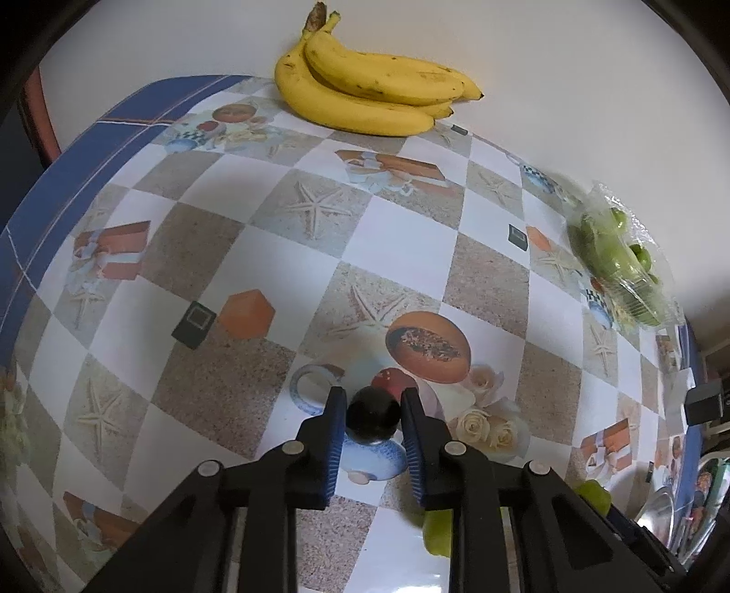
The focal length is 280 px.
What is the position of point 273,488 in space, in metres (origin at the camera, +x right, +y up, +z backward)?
(-0.024, -0.042, -0.059)

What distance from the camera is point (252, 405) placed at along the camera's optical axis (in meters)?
0.125

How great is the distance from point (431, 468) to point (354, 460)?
2.52 inches

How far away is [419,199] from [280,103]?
0.648ft

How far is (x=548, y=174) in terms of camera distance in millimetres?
277

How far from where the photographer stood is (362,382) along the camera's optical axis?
0.140 metres

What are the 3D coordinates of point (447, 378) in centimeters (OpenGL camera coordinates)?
(4.3, -3.2, -15.0)

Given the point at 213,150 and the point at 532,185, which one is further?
the point at 532,185

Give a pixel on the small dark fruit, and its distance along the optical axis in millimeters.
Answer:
(373,415), 115 millimeters

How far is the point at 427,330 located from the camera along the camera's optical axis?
0.516 ft

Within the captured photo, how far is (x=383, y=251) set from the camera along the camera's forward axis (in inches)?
6.71

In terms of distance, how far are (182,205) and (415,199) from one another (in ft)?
0.567

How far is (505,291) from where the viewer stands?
0.589ft

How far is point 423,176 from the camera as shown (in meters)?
0.208

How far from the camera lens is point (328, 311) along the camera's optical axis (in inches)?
5.90

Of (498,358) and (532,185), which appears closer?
(498,358)

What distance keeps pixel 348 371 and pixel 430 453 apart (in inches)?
2.80

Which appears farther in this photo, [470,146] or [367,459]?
[470,146]
